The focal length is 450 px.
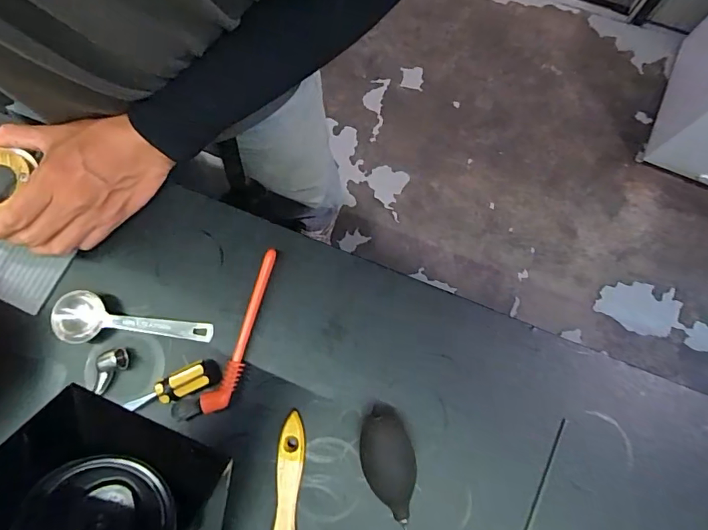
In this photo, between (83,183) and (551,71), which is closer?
(83,183)

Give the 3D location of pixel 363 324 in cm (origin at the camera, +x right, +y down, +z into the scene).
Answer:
(0.8, 5.2, 39.7)

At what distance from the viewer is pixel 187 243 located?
0.41 metres

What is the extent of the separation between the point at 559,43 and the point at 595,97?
24.1 centimetres

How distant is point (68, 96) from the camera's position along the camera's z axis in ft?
1.09

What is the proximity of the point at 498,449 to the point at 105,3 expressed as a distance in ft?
1.38

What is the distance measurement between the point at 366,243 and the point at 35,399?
1063 mm

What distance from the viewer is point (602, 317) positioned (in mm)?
1395

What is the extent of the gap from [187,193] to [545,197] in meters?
1.26

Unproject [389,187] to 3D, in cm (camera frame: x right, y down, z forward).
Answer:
(11.6, -25.1, 143.9)

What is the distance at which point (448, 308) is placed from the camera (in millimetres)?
404

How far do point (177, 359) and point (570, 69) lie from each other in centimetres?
154.4

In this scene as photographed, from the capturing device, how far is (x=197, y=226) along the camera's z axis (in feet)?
1.37

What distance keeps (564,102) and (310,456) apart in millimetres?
1439

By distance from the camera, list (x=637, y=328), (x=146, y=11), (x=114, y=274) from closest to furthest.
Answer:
(x=146, y=11) < (x=114, y=274) < (x=637, y=328)

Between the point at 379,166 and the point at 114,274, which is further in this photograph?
the point at 379,166

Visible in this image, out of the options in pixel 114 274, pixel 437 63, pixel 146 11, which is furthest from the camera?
pixel 437 63

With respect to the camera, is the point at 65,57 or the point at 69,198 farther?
the point at 69,198

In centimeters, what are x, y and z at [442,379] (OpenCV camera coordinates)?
(7.8, 10.0, 39.4)

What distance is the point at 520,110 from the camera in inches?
56.91

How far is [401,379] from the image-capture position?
1.282ft

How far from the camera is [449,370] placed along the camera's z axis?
395 mm

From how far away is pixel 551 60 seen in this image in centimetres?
146.7
